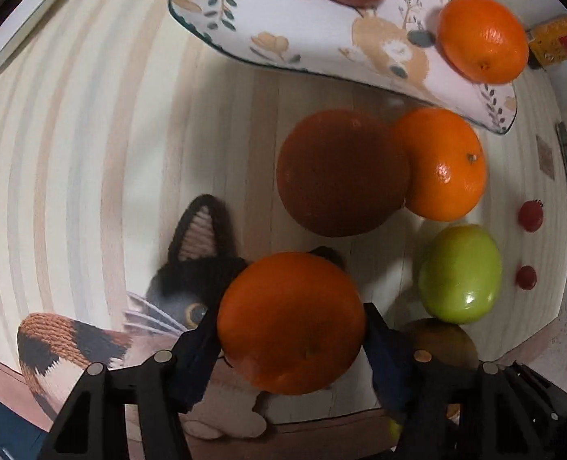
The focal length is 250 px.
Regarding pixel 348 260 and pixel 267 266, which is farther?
pixel 348 260

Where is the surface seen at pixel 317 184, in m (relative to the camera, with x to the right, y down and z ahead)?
(0.012, -0.016, 0.083)

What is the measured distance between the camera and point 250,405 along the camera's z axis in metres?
0.130

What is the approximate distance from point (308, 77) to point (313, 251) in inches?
3.90

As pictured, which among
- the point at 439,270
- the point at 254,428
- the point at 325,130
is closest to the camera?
the point at 325,130

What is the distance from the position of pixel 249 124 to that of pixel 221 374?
0.461ft

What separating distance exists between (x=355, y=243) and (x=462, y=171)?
70 mm

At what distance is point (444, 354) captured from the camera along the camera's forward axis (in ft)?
0.311

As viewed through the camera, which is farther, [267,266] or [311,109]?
[311,109]

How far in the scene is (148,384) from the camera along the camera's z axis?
5.8cm

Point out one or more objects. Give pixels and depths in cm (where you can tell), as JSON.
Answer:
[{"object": "orange", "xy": [290, 322], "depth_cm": 8.2}, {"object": "cat mat", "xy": [85, 342]}]

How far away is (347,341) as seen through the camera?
0.285 feet

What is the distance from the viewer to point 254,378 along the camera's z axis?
3.38 inches

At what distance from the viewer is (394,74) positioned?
123 mm

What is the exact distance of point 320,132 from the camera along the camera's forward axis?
0.269 ft

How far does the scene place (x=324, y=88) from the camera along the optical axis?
0.410 feet

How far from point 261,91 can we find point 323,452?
0.265 m

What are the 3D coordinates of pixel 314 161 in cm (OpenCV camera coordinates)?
(1.0, -2.3, 8.2)
